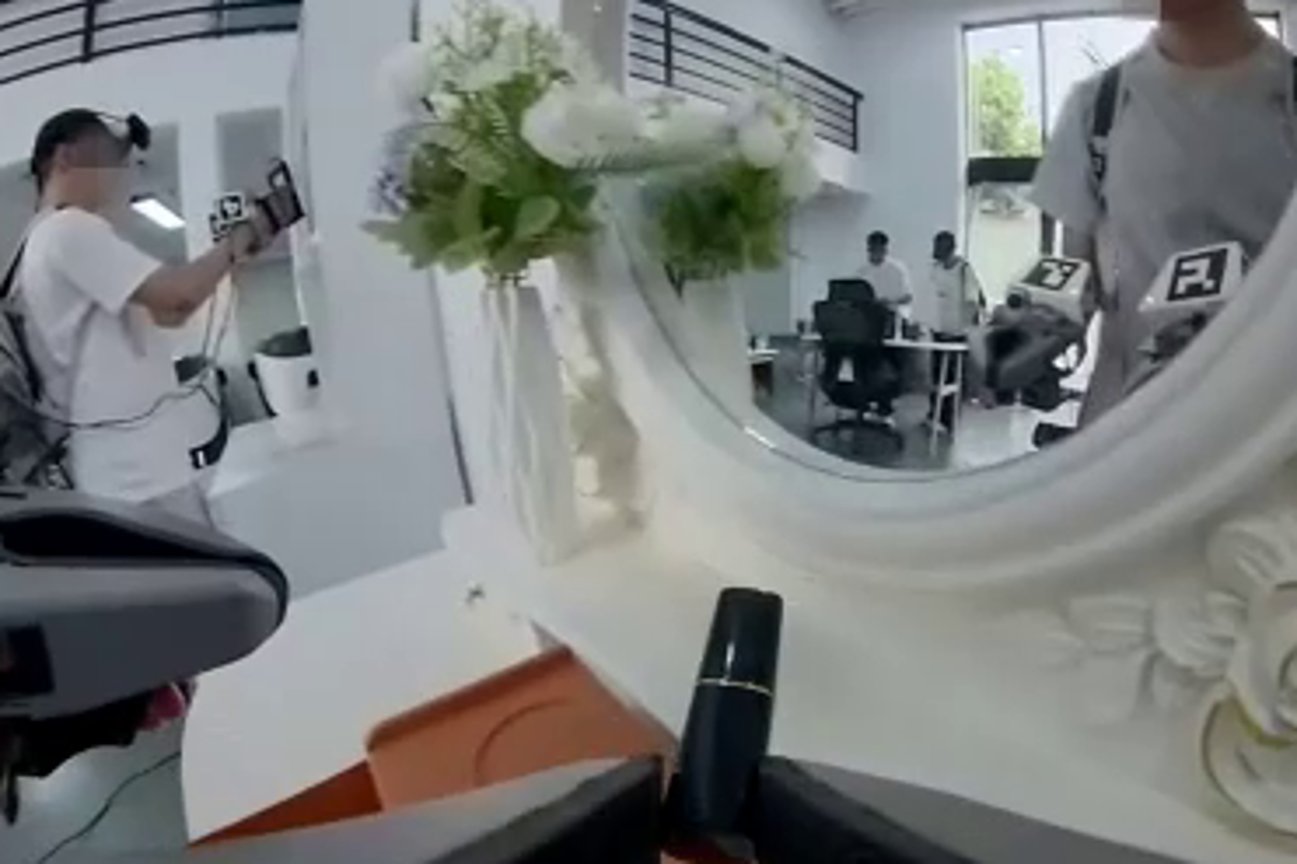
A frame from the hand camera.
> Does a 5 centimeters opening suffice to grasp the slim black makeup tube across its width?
Yes
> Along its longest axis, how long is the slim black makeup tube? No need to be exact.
Roughly 7 centimeters
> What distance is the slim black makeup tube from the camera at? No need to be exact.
Roughly 12 centimeters
